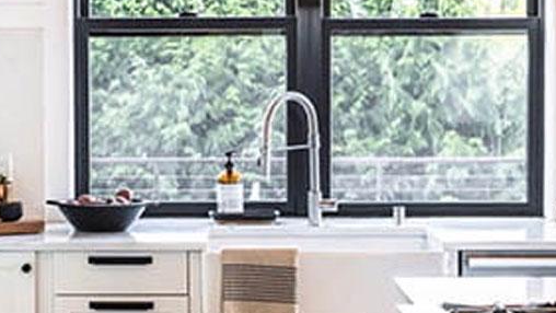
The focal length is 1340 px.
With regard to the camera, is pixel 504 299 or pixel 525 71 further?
pixel 525 71

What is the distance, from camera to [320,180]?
5.31 meters

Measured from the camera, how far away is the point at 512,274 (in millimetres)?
4544

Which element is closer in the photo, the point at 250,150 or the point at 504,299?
the point at 504,299

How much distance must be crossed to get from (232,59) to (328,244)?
86 cm

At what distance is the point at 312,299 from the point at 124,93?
1.25 metres

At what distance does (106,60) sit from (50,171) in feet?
1.63

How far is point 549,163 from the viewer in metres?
5.22

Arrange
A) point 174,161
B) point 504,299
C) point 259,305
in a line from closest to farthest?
point 504,299 → point 259,305 → point 174,161

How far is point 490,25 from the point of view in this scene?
530 centimetres

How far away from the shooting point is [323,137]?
17.4ft

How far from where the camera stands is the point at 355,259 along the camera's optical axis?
4564 millimetres

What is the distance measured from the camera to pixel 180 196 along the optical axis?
533cm

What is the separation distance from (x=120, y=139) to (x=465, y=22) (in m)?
1.44

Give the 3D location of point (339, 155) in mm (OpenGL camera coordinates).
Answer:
(246, 2, -5346)

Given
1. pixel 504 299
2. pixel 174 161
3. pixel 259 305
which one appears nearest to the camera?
pixel 504 299

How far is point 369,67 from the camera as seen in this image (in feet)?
17.4

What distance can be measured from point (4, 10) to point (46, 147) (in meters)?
0.54

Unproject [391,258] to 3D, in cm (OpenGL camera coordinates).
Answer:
(38, -35, -457)

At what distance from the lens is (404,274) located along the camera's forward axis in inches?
181

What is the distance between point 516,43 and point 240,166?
3.93ft

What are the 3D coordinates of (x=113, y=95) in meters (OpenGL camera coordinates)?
(-0.65, 0.24, -5.29)

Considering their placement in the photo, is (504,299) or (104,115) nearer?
(504,299)
